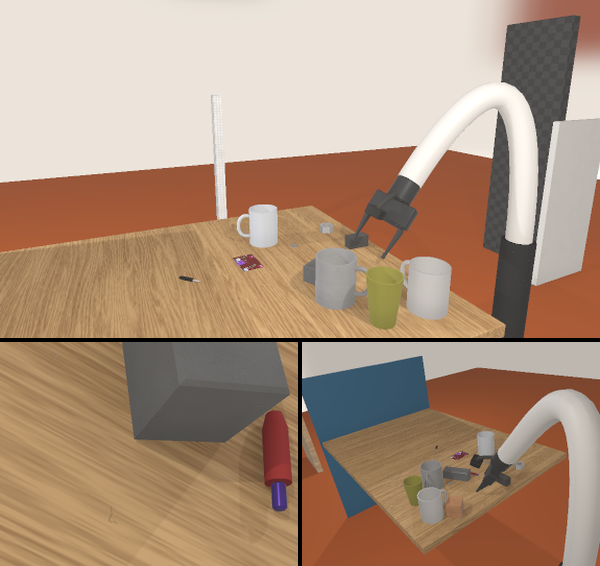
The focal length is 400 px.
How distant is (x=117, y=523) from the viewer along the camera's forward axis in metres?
0.136

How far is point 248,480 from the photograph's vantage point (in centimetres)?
16.4

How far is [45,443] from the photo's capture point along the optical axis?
13.7 centimetres

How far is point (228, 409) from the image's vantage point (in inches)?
5.39

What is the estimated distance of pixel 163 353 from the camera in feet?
0.419

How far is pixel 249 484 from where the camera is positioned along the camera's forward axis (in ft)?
0.537
